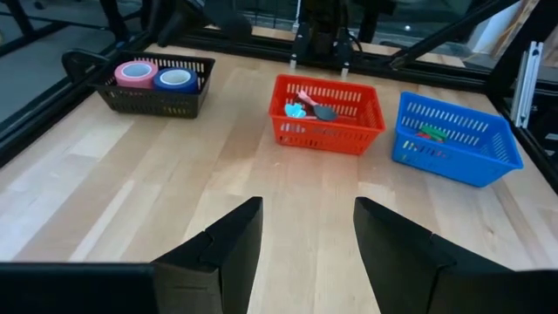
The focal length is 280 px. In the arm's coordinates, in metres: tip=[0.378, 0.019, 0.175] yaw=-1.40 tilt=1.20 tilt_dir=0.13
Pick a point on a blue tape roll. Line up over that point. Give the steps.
Blue tape roll: pixel (175, 78)
Spot straight below the gripper: below the picture
Offset right in the picture ≈ -0.158 m
Offset up in the picture ≈ 0.325 m
Picture right, in the arm's axes = (cos(yaw), sin(yaw)) = (cos(-1.40), sin(-1.40)) = (0.170, -0.985)
Picture up, in the arm's axes = (-sin(yaw), cos(yaw)) = (0.985, 0.170)
Move = offset right * picture right + offset up * picture up = -0.158 * (0.170, -0.985) + 0.325 * (0.985, 0.170) = (0.293, 0.211) m
New position = tip + move = (0.378, 0.019) + (0.293, 0.211) = (0.671, 0.230) m
Distance to move = sqrt(0.293^2 + 0.211^2) = 0.361 m
Lined up already (within 0.02 m)? 0.361 >= 0.02, so no
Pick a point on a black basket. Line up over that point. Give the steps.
Black basket: pixel (128, 99)
Spot straight below the gripper: below the picture
Offset right in the picture ≈ -0.219 m
Offset up in the picture ≈ 0.290 m
Picture right, in the arm's axes = (cos(yaw), sin(yaw)) = (cos(-1.40), sin(-1.40)) = (0.170, -0.985)
Picture up, in the arm's axes = (-sin(yaw), cos(yaw)) = (0.985, 0.170)
Move = offset right * picture right + offset up * picture up = -0.219 * (0.170, -0.985) + 0.290 * (0.985, 0.170) = (0.248, 0.265) m
New position = tip + move = (0.378, 0.019) + (0.248, 0.265) = (0.626, 0.284) m
Distance to move = sqrt(0.248^2 + 0.265^2) = 0.363 m
Lined up already (within 0.02 m)? 0.363 >= 0.02, so no
